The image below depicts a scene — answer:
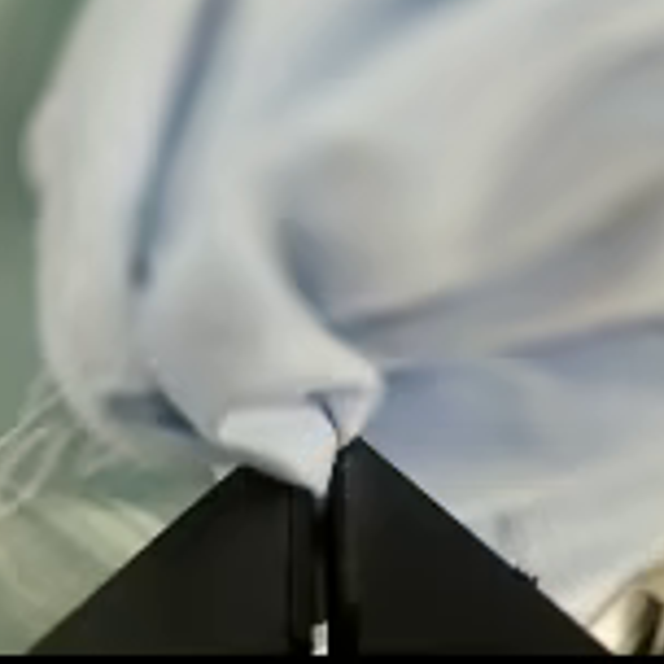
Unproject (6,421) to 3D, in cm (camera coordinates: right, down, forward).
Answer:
(-6.2, 1.7, 19.9)

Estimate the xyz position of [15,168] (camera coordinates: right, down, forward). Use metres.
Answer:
(-0.054, -0.028, 0.179)

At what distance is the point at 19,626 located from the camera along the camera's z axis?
0.724 feet

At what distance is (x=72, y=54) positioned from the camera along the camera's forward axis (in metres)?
0.176

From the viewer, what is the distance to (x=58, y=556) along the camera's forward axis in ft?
0.725

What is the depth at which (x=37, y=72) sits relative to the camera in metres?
0.175

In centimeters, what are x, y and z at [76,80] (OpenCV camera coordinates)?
(-4.3, -4.2, 17.6)

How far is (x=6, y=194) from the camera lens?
0.180m

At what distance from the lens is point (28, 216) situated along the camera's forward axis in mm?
184

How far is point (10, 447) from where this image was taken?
20.2 centimetres

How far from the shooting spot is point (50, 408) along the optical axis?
0.670 feet

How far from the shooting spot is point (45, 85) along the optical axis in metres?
0.176
